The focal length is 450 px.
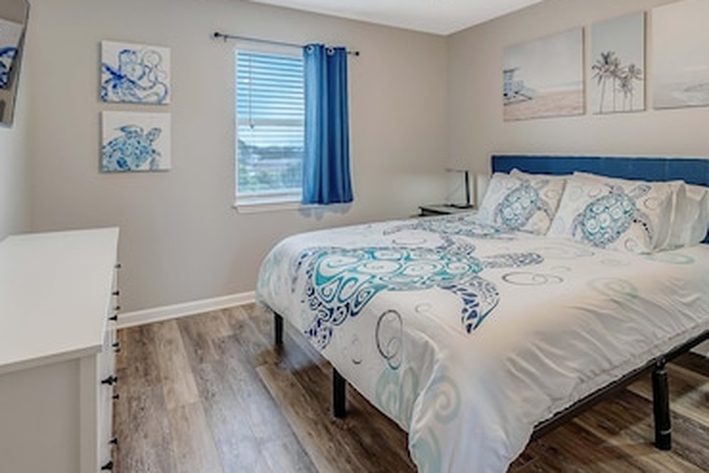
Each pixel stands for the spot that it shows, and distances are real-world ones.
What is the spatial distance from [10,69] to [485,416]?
7.25 feet

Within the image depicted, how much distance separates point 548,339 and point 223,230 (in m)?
3.00

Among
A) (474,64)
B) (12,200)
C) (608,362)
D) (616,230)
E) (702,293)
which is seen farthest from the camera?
(474,64)

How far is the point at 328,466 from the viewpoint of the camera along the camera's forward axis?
6.81 ft

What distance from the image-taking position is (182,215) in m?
3.80

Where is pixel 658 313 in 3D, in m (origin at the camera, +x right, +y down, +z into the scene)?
(1.33, 0.33, 1.84)

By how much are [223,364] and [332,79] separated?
2.44 metres

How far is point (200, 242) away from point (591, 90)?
3.33 m

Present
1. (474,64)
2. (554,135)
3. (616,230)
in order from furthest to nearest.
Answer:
(474,64)
(554,135)
(616,230)

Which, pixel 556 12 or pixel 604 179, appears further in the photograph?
pixel 556 12

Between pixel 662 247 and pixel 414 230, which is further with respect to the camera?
pixel 414 230

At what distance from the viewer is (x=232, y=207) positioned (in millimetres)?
3957

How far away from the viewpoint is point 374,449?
2.15 m

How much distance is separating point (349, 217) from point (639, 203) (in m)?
2.63

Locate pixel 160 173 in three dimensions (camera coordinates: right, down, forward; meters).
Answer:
(-1.44, -0.53, 3.68)

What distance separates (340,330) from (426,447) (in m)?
0.71

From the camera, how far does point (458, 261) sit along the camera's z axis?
225 cm

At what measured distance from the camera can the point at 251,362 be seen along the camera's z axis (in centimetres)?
304

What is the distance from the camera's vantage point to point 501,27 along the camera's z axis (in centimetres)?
386

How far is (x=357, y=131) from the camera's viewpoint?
14.1 feet

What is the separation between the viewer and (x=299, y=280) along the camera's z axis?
98.4 inches

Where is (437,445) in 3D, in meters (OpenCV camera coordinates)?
(0.26, 0.60, 1.41)
